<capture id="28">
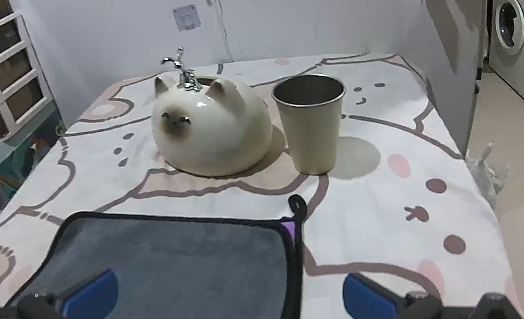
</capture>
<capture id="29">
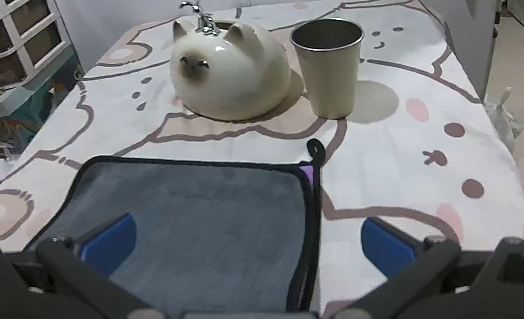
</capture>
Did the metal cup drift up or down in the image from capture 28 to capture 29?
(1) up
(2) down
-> 1
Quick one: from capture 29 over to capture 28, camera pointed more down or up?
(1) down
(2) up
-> 2
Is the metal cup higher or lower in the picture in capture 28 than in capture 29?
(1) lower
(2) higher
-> 1
